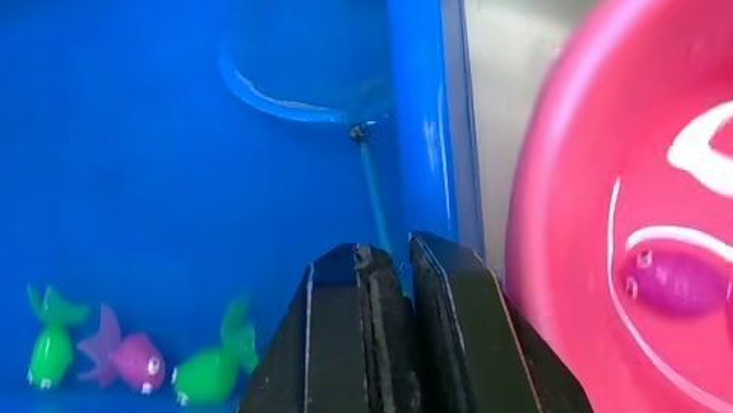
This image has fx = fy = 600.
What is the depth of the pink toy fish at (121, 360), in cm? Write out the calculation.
True size ≈ 2.0 cm
Edges: (107, 385), (139, 332)
Size in the image = √((139 - 107)² + (385 - 332)²) = 62 px
Distance from the camera = focal length × true size / size in the image = 600 × 2.0 / 62 = 19.4 cm
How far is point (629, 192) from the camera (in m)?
0.15
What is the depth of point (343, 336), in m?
0.06
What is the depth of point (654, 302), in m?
0.14
